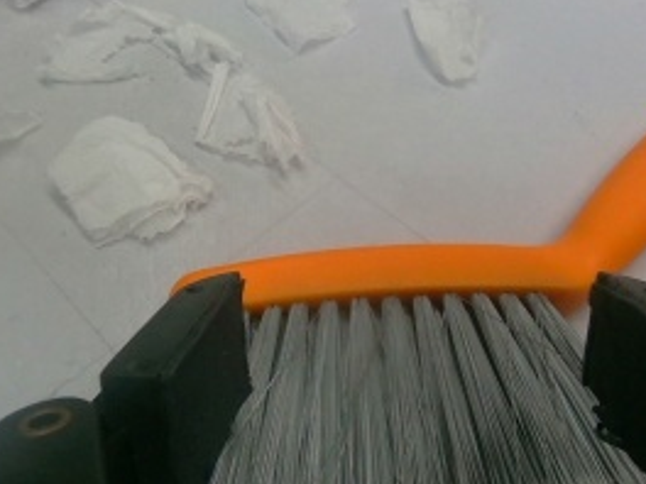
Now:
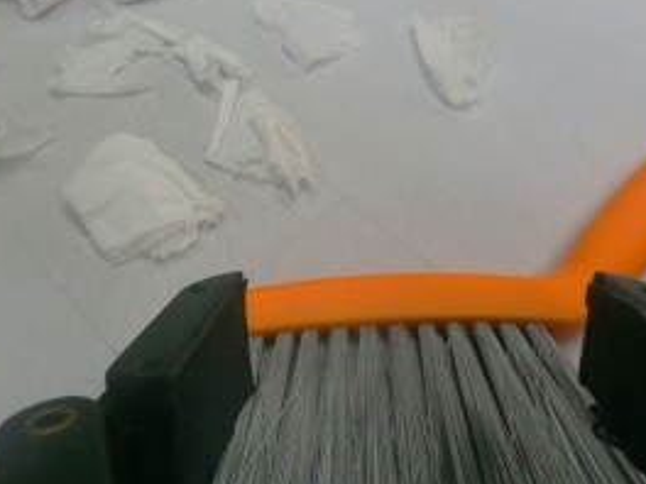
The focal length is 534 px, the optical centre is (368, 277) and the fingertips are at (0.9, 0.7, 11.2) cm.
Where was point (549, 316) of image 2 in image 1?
[551, 285]
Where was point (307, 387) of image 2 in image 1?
[295, 362]
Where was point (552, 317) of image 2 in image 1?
[554, 286]
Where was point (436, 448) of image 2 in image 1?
[433, 423]
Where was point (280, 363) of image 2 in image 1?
[267, 338]
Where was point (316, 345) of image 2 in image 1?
[306, 319]
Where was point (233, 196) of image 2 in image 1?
[223, 176]
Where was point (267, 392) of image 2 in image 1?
[254, 369]
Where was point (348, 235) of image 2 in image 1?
[341, 213]
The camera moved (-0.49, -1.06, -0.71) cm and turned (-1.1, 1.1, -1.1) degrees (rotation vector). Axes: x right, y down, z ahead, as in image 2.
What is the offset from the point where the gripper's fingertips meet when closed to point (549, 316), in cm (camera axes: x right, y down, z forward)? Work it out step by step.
Match in image 1: (551, 285)
Lens distortion: small
With the camera's turn undone = (551, 285) rotated by (1.1, -1.1, 1.1) degrees = (540, 278)
Shift in y = 278 - 316 = -38 px
Pixels from centre = 278 - 277 = 1 px
Depth = (focal length · move down - pixels from centre · move ahead) / shift = (534 · (-1.06) - 1 · (-0.71)) / (-38) = (-566.04 - (-0.71)) / (-38) = -565.33 / (-38) = 14.9 cm
Right of the camera = (x - centre x) · depth / focal length = (549 - 368) · 14.9 / 534 = 5.1 cm
Down from the camera = (y - centre y) · depth / focal length = (316 - 277) · 14.9 / 534 = 1.1 cm
Offset = (right, down, depth) - fingertips = (5.1, 1.1, 14.9) - (0.9, 0.7, 11.2) = (4.2, 0.4, 3.7) cm
Between the fingers? no
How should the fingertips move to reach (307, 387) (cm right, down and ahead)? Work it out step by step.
Match in image 1: (295, 362)
Lens distortion: small
With the camera's turn undone = (295, 362) rotated by (1.1, -1.1, 1.1) degrees = (283, 350)
Shift in y = 350 - 387 = -37 px
Pixels from centre = 350 - 277 = 73 px
Depth = (focal length · move down - pixels from centre · move ahead) / shift = (534 · (-1.06) - 73 · (-0.71)) / (-37) = (-566.04 - (-51.83)) / (-37) = -514.21 / (-37) = 13.9 cm
Right of the camera = (x - centre x) · depth / focal length = (307 - 368) · 13.9 / 534 = -1.6 cm
Down from the camera = (y - centre y) · depth / focal length = (387 - 277) · 13.9 / 534 = 2.9 cm
Offset = (right, down, depth) - fingertips = (-1.6, 2.9, 13.9) - (0.9, 0.7, 11.2) = (-2.5, 2.2, 2.7) cm
Between the fingers? no
